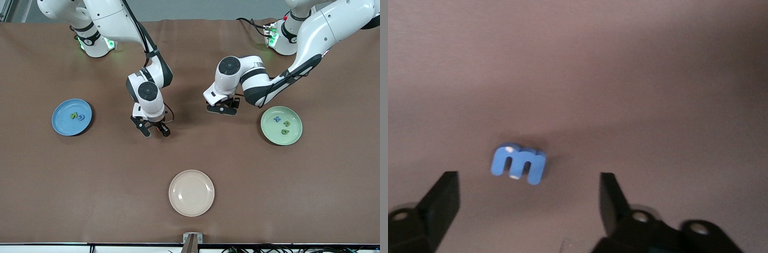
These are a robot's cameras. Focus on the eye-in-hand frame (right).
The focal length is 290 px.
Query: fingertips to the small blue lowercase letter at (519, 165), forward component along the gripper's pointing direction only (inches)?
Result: 1.5
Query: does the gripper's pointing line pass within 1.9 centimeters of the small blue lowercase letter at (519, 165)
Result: yes
